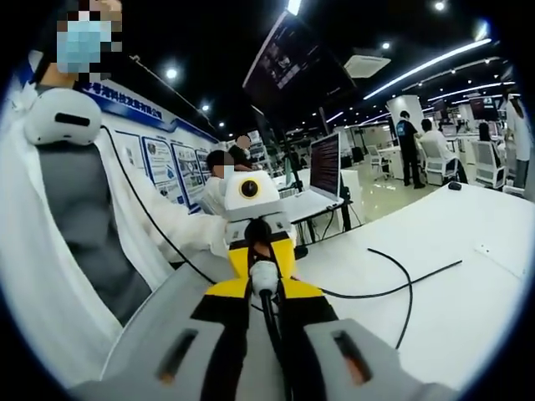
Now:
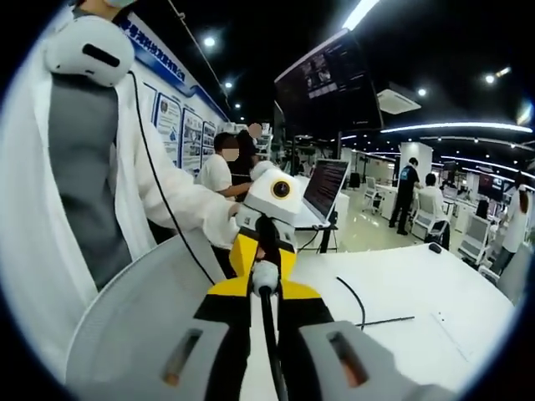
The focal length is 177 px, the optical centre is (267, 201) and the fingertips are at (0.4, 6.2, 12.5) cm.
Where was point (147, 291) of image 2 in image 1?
[171, 314]
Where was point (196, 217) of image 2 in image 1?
[202, 244]
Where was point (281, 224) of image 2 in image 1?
[271, 217]
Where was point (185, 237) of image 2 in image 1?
[192, 263]
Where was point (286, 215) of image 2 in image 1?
[271, 206]
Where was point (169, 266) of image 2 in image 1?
[191, 288]
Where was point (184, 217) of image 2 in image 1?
[189, 247]
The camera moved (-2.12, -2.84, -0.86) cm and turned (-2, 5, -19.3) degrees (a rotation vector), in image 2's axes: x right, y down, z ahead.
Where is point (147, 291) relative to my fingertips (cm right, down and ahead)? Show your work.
Same point in image 1: (171, 314)
Lens distortion: significant, but it mostly cancels in the depth
Corrected for the turn = (171, 314) rotated by (2, -5, 19.3) degrees = (119, 270)
Parallax in x = 119 - 147 = -28 px
Pixels from centre = 119 - 267 = -148 px
Depth = (focal length * move right - pixels from centre * move ahead) / parallax = (177 * (-2.12) - (-148) * (-0.86)) / (-28) = (-375.24 - 127.28) / (-28) = -502.52 / (-28) = 17.9 cm
Right of the camera ≈ -16.6 cm
Down from the camera ≈ 12.4 cm
Offset = (right, down, depth) - fingertips = (-16.6, 12.4, 17.9) - (0.4, 6.2, 12.5) = (-17.0, 6.2, 5.4) cm
Is that point where the fingertips would close? no
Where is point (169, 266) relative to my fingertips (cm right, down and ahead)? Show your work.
Same point in image 1: (191, 288)
Lens distortion: significant, but it mostly cancels in the depth
Corrected for the turn = (191, 288) rotated by (2, -5, 19.3) degrees = (149, 251)
Parallax in x = 149 - 169 = -20 px
Pixels from centre = 149 - 267 = -118 px
Depth = (focal length * move right - pixels from centre * move ahead) / parallax = (177 * (-2.12) - (-118) * (-0.86)) / (-20) = (-375.24 - 101.48) / (-20) = -476.72 / (-20) = 23.8 cm
Right of the camera ≈ -15.7 cm
Down from the camera ≈ 10.4 cm
Offset = (right, down, depth) - fingertips = (-15.7, 10.4, 23.8) - (0.4, 6.2, 12.5) = (-16.1, 4.2, 11.3) cm
Is that point where the fingertips would close? no
